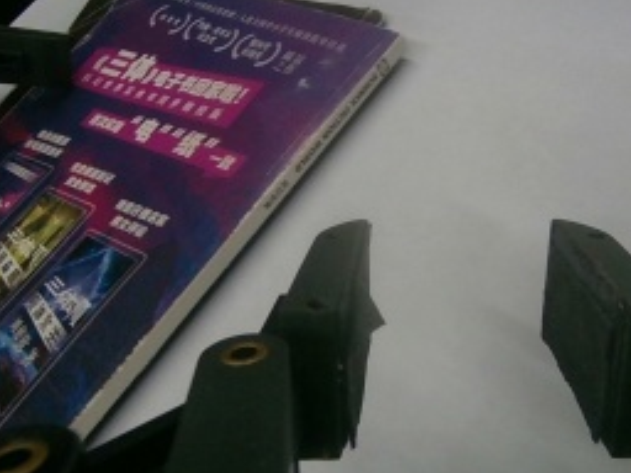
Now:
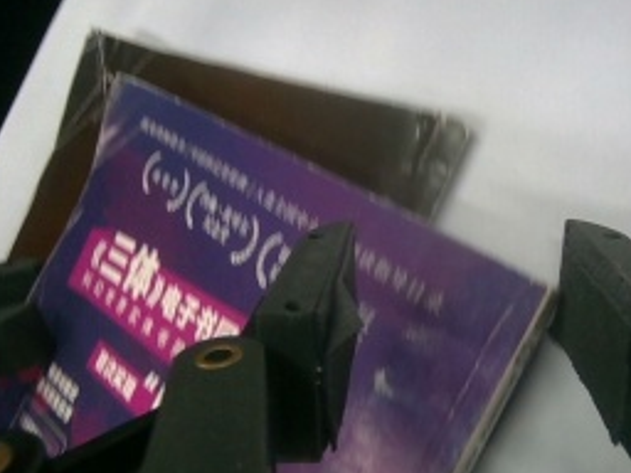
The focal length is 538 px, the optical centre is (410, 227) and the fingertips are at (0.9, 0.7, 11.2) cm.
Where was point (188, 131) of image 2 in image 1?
out of view
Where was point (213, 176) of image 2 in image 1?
[210, 13]
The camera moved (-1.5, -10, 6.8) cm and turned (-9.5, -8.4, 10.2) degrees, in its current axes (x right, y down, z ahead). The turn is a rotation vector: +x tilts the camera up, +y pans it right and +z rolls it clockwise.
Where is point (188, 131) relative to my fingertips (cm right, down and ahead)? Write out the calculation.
Same point in image 1: out of view, so can't triangulate
Depth ≈ 16.9 cm
Right of the camera = (x - centre x) × depth / focal length = (188 - 410) × 16.9 / 538 = -7.0 cm
Down from the camera = (y - centre y) × depth / focal length = (131 - 227) × 16.9 / 538 = -3.0 cm
Offset = (right, down, depth) - fingertips = (-7.0, -3.0, 16.9) - (0.9, 0.7, 11.2) = (-7.9, -3.7, 5.7) cm
Between the fingers? no
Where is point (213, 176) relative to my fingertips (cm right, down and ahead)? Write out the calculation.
Same point in image 1: (210, 13)
Lens distortion: small
With the camera's turn undone = (210, 13) rotated by (9.5, 8.4, -10.2) degrees = (241, -50)
Parallax in y = -50 - 176 = -226 px
Pixels from centre = -50 - 227 = -277 px
Depth = (focal length × move down - pixels from centre × move ahead) / parallax = (538 × (-10) - (-277) × 6.8) / (-226) = (-5380 - (-1883.6)) / (-226) = -3496.4 / (-226) = 15.5 cm
Right of the camera = (x - centre x) × depth / focal length = (213 - 410) × 15.5 / 538 = -5.7 cm
Down from the camera = (y - centre y) × depth / focal length = (176 - 227) × 15.5 / 538 = -1.5 cm
Offset = (right, down, depth) - fingertips = (-5.7, -1.5, 15.5) - (0.9, 0.7, 11.2) = (-6.6, -2.2, 4.3) cm
Between the fingers? no
